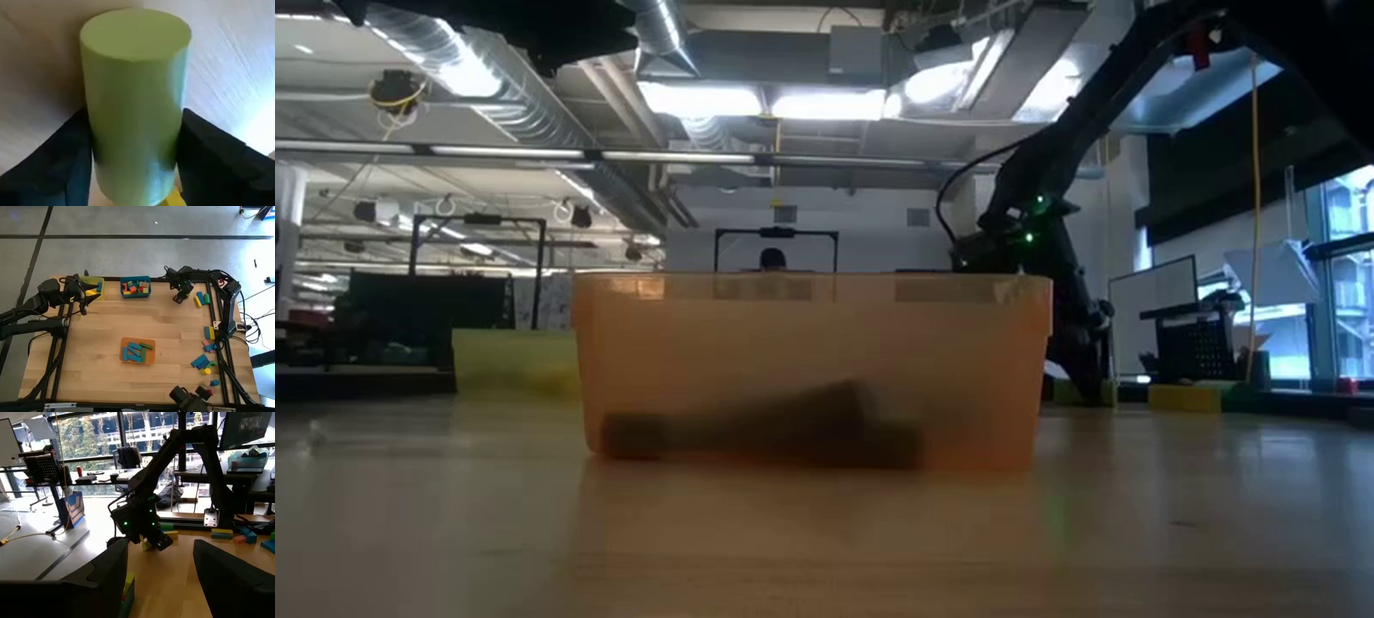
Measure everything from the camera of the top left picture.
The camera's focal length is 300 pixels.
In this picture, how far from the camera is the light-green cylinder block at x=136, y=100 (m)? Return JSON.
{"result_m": 0.076}

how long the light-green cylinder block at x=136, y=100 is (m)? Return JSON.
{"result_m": 0.066}

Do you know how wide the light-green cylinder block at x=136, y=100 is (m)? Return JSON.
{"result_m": 0.028}

